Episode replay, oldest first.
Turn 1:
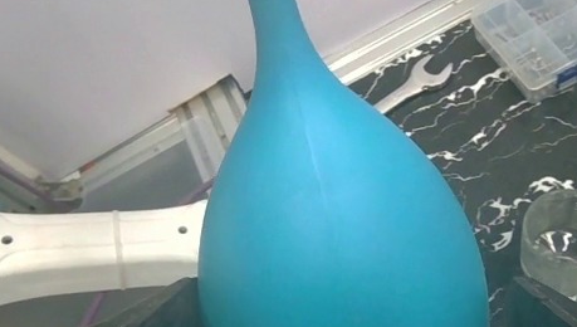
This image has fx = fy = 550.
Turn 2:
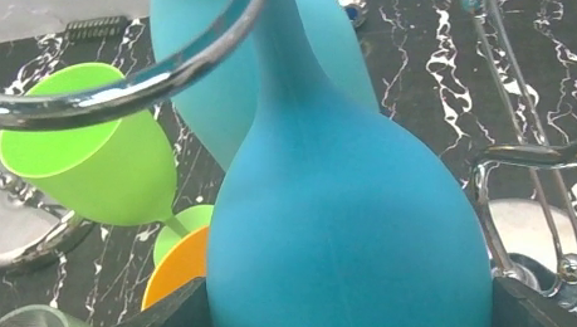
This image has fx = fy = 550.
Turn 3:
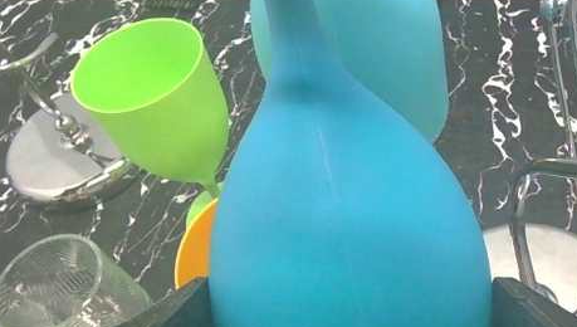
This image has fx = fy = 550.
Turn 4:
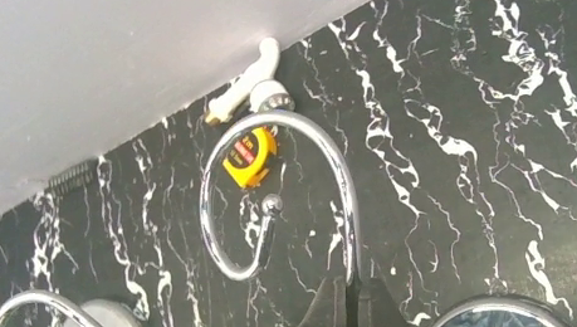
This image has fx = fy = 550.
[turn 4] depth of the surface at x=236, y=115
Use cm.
The z-distance from the camera to the surface at x=236, y=115 is 59.7 cm.

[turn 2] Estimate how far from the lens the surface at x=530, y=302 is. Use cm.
The estimated depth of the surface at x=530, y=302 from the camera is 11.0 cm.

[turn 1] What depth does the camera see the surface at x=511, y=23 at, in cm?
The estimated depth of the surface at x=511, y=23 from the camera is 60.9 cm.

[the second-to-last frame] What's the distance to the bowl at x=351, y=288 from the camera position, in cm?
By my estimate, the bowl at x=351, y=288 is 10.7 cm from the camera.

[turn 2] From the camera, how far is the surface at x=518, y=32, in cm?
The surface at x=518, y=32 appears at a camera distance of 48.4 cm.

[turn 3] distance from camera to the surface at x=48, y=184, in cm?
By my estimate, the surface at x=48, y=184 is 52.4 cm from the camera.

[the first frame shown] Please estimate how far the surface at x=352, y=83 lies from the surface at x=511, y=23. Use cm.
Straight-line distance, the surface at x=352, y=83 to the surface at x=511, y=23: 19.9 cm.

